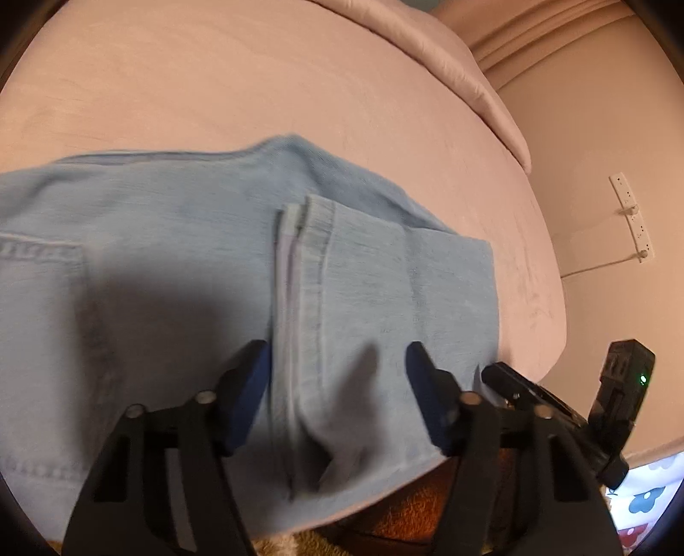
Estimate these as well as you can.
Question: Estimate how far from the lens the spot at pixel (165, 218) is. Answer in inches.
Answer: 3.7 inches.

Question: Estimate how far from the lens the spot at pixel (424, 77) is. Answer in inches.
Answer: 14.9 inches.

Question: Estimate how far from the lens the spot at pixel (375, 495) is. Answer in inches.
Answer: 4.7 inches.

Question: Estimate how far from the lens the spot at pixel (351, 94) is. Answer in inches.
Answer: 8.2 inches.

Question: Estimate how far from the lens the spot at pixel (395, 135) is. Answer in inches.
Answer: 8.8 inches.

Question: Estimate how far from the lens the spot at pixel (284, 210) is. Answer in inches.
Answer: 5.3 inches.

